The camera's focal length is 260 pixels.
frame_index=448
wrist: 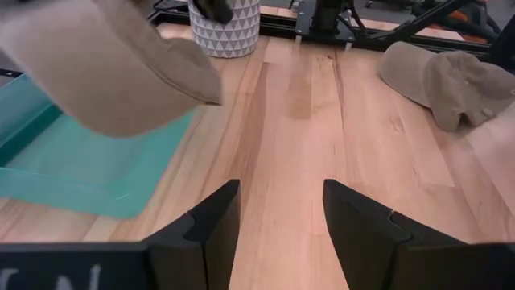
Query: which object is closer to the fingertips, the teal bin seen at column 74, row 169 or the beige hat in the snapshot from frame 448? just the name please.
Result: the teal bin
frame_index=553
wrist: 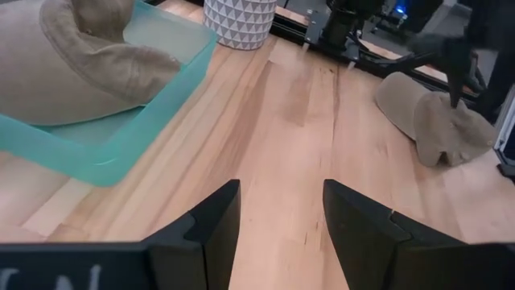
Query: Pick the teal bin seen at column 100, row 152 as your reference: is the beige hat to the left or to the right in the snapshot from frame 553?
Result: right
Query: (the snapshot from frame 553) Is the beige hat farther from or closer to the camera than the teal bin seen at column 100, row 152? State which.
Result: farther
